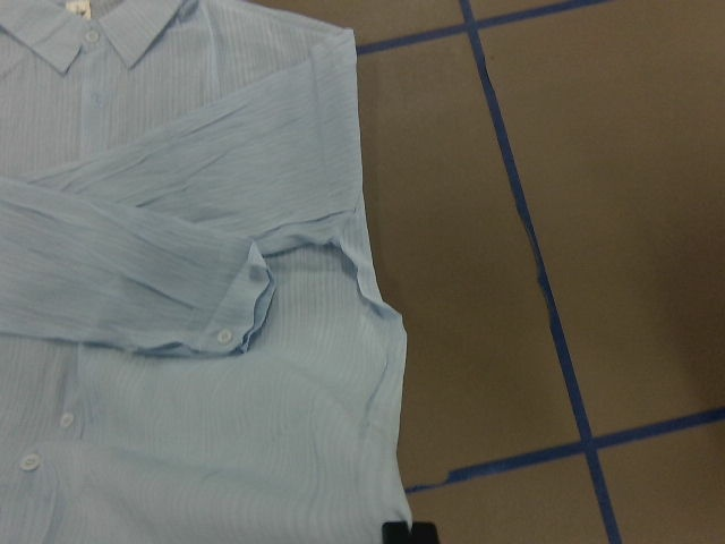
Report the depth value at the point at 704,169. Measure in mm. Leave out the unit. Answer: 475
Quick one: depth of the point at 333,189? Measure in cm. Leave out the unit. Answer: 47.9
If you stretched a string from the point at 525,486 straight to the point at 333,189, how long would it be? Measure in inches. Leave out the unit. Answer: 11.8
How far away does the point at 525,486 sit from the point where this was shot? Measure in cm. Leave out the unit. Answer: 42.4
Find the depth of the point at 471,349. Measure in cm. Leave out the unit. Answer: 44.9
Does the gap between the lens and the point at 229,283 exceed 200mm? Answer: yes
